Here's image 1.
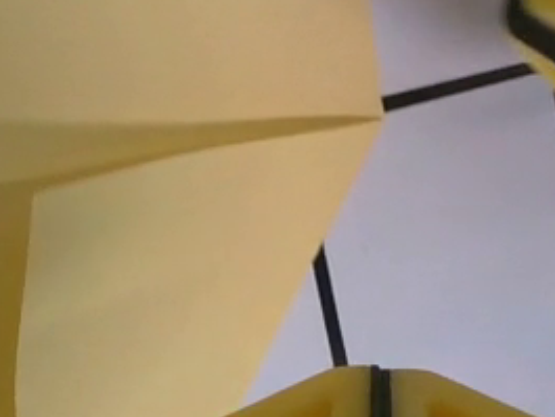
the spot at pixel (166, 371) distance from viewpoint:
6.0 inches
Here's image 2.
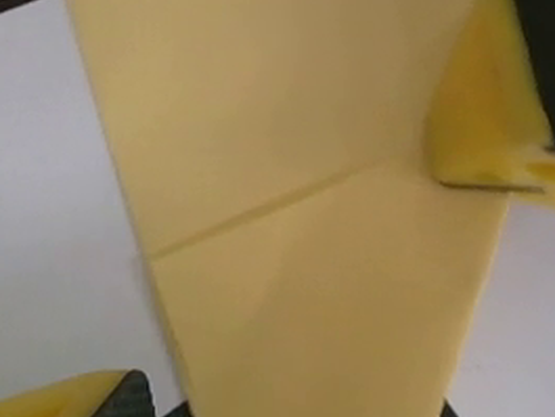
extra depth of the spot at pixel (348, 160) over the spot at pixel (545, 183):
2.3 inches
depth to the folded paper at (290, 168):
7.8 inches
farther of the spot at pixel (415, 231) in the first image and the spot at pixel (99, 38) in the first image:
the spot at pixel (415, 231) in the first image
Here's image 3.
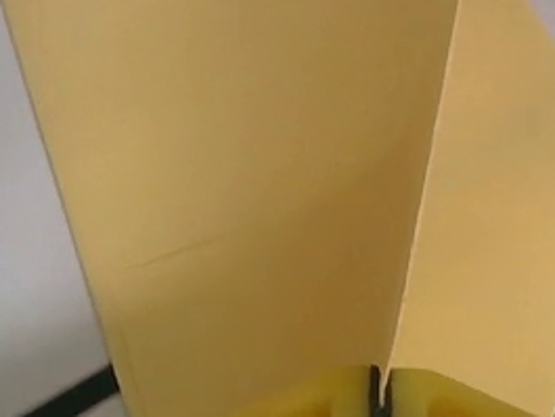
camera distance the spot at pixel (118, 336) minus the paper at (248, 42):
-0.9 inches
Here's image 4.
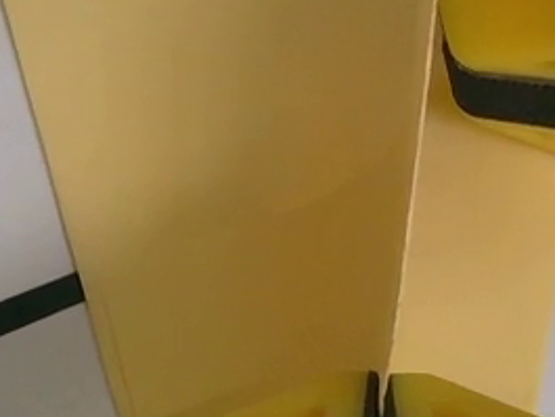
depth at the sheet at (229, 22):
5.3 inches
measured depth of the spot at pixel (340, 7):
5.7 inches
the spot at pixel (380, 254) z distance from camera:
5.1 inches
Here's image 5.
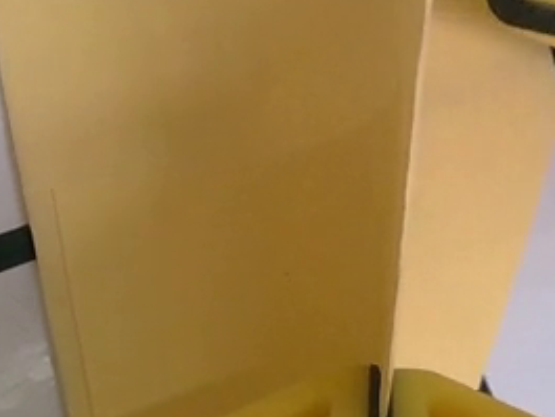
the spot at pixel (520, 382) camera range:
5.0 inches
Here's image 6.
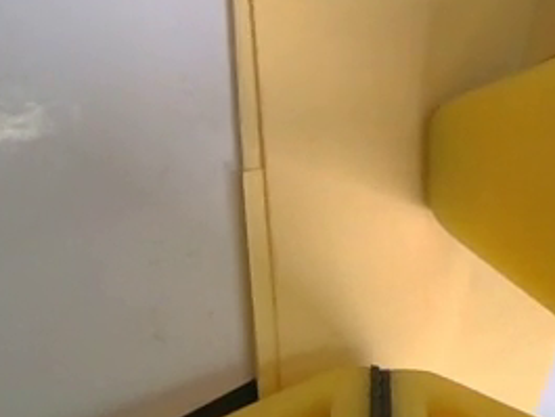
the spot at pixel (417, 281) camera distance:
4.4 inches
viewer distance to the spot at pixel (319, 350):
3.9 inches
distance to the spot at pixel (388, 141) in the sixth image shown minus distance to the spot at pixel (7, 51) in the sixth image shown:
1.3 inches
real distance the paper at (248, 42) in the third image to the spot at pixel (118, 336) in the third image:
2.1 inches
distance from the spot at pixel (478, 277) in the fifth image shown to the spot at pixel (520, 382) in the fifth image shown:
0.7 inches
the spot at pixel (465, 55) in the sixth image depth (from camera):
4.5 inches
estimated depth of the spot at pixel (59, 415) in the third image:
4.4 inches
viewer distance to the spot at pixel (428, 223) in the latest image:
4.4 inches
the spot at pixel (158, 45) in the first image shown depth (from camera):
6.0 inches
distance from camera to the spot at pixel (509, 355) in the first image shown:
8.4 inches
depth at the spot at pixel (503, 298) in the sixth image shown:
4.9 inches
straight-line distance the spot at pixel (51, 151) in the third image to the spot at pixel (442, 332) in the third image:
2.5 inches
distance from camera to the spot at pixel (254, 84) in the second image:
8.0 inches
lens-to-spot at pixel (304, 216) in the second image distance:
7.6 inches
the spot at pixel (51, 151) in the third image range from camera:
4.9 inches
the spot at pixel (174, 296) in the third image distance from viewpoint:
4.8 inches
